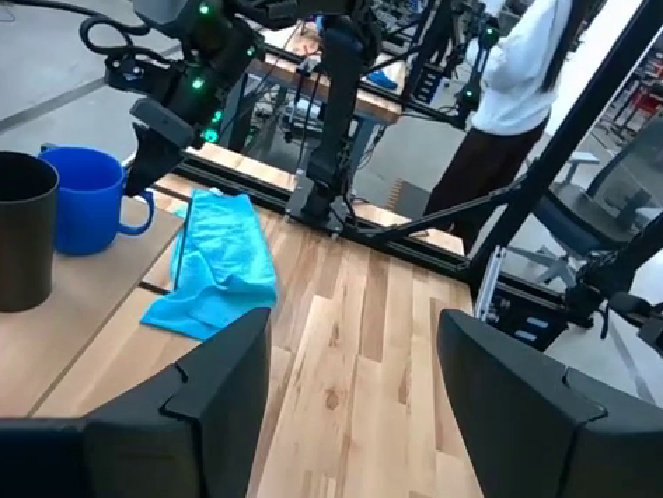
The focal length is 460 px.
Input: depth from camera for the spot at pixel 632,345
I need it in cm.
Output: The range from the camera to the spot at pixel 632,345 is 264.9 centimeters.
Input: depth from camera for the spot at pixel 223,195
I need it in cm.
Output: The range from the camera to the spot at pixel 223,195 is 93.1 centimeters.
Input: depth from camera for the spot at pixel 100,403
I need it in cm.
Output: The range from the camera to the spot at pixel 100,403 is 52.0 centimeters.
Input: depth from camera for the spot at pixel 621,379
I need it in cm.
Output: The range from the camera to the spot at pixel 621,379 is 237.7 centimeters.
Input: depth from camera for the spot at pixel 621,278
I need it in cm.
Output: The range from the camera to the spot at pixel 621,278 is 91.3 centimeters.
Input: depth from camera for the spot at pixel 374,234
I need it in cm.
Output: The range from the camera to the spot at pixel 374,234 is 96.8 centimeters.
